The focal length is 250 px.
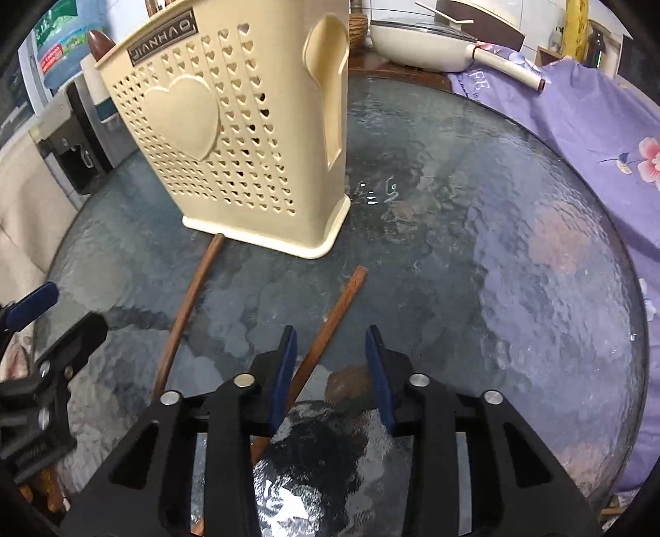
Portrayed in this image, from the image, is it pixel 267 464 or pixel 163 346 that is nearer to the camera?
pixel 267 464

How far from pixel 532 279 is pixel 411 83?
44.4 cm

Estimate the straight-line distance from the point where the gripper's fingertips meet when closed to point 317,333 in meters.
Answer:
0.010

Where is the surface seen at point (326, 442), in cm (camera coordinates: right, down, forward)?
(-0.2, 8.5, 10.2)

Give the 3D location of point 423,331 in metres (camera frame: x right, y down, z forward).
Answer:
(0.052, 0.036, 0.131)

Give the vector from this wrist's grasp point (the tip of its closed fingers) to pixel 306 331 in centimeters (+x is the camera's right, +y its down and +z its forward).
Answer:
(-1.4, -0.1, 0.7)

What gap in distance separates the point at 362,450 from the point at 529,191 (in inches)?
10.70

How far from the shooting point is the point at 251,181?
124 mm

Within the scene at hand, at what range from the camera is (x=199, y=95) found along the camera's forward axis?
0.081m

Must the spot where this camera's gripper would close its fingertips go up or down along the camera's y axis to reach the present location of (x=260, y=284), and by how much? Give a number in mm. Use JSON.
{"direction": "up", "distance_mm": 25}

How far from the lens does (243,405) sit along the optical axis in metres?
0.069

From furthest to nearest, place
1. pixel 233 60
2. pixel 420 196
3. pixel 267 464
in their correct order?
pixel 420 196 > pixel 267 464 > pixel 233 60

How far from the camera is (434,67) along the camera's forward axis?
0.427m

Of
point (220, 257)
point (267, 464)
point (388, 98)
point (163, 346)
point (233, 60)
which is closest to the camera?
point (233, 60)

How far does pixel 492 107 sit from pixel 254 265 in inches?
23.91

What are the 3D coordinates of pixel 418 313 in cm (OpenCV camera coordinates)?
(5.0, 2.7, 13.7)

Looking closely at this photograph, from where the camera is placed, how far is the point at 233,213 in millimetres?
157

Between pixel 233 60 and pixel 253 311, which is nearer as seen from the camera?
pixel 233 60

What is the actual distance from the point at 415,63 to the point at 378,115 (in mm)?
349

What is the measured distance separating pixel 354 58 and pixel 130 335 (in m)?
0.771

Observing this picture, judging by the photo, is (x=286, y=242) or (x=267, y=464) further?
(x=286, y=242)

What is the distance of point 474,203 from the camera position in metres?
0.185

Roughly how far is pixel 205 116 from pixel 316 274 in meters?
0.110

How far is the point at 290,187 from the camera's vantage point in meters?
0.119

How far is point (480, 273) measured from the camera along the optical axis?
0.148 metres

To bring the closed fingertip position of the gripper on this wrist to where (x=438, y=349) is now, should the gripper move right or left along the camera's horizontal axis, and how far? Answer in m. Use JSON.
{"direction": "right", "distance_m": 0.058}

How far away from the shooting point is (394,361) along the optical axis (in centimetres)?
9.3
